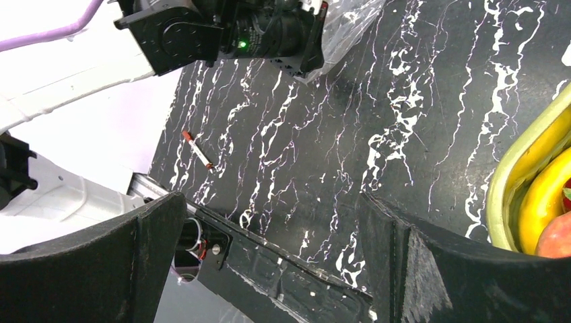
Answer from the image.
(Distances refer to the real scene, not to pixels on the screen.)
Q1. how far apart the spot at pixel column 189, row 31 and the spot at pixel column 157, row 86
A1. About 57.3 cm.

Q2. Of the spot at pixel column 116, row 94 and the spot at pixel column 511, row 57, which lies nearer to the camera?
A2. The spot at pixel column 511, row 57.

Q3. How far apart, point to point, are the spot at pixel column 13, row 130 and the spot at pixel column 261, row 129?
A3. About 50.6 cm.

Q4. Please tell me the depth of the spot at pixel column 261, row 129 as seen from the camera.
A4. About 56.0 cm.

